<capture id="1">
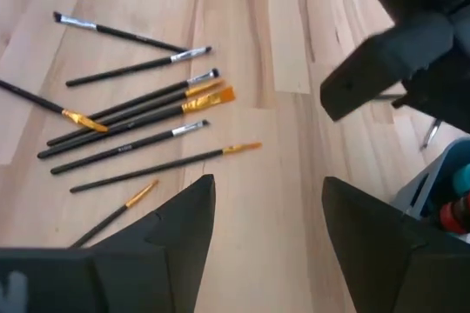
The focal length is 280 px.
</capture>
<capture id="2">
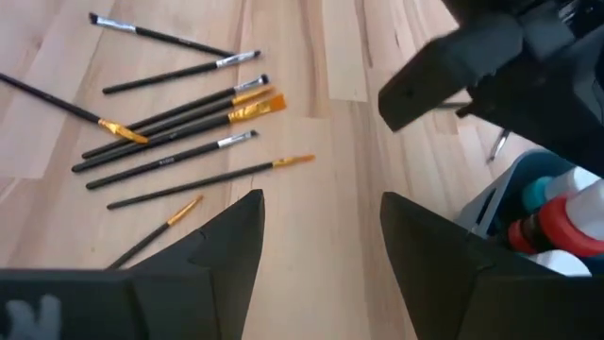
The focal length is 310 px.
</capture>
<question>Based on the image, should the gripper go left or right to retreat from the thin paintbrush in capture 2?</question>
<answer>Right.</answer>
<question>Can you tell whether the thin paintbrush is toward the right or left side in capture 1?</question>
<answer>Left.</answer>
